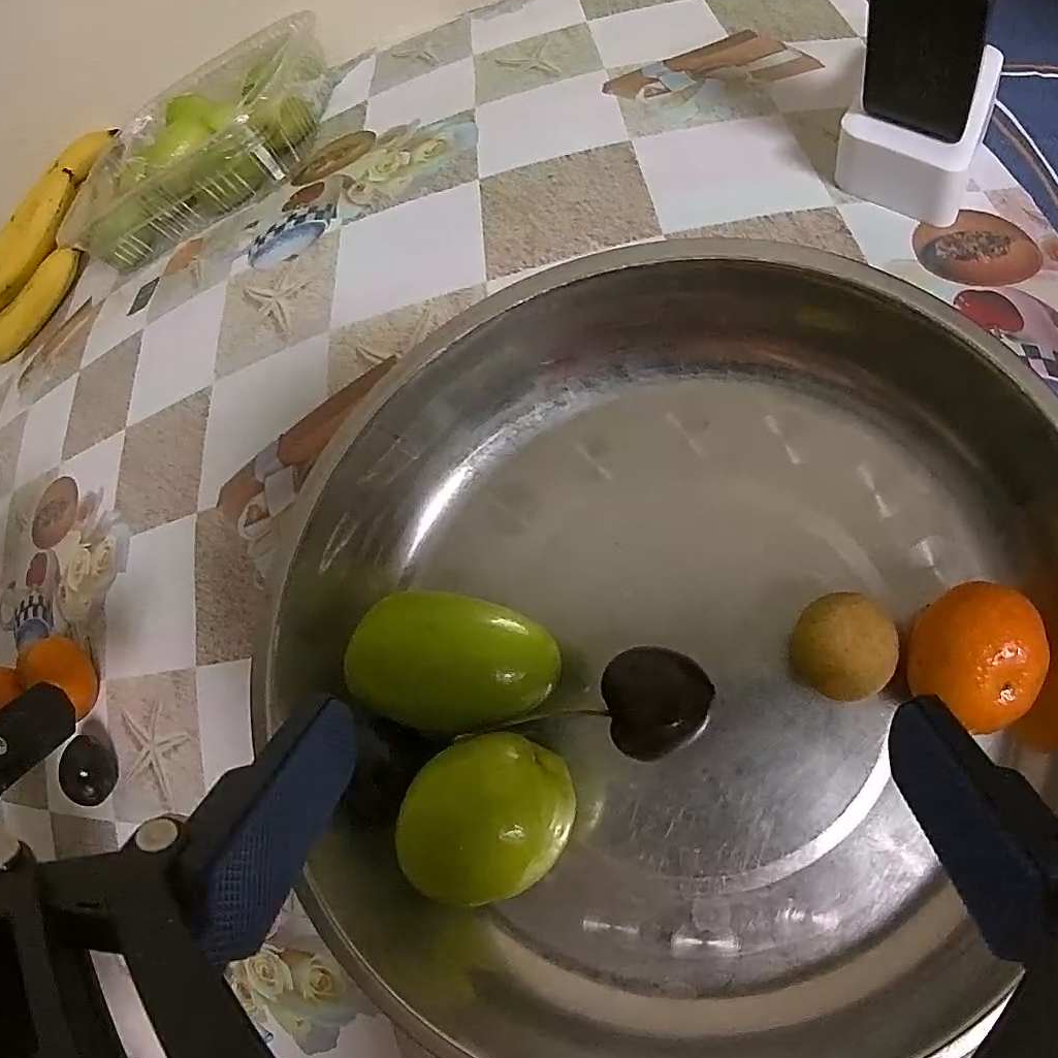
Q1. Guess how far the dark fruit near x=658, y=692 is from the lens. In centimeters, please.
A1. roughly 14.0 centimeters

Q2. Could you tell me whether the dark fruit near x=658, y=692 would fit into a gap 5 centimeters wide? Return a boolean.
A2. true

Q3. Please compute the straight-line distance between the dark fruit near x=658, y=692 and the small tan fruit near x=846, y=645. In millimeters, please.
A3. roughly 44 millimeters

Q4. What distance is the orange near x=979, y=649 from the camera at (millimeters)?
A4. roughly 121 millimeters

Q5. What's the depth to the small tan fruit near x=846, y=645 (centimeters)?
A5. roughly 13.5 centimeters

